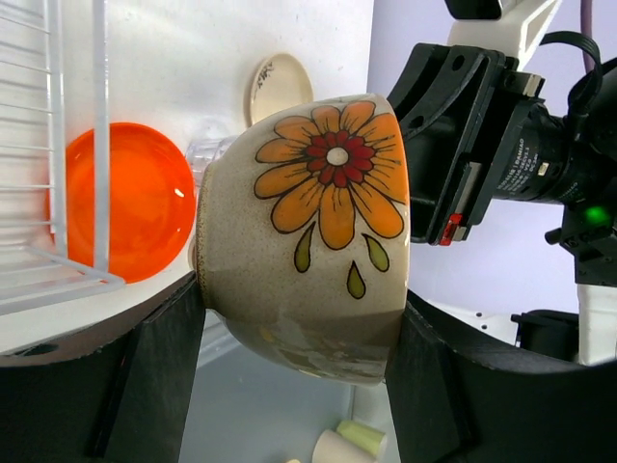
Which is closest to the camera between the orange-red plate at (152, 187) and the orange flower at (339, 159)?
The orange flower sits closer.

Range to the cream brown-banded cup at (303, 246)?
About 10.7 cm.

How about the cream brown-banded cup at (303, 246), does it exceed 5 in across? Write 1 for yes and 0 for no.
0

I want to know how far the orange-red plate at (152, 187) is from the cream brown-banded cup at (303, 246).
Around 31.9 cm.

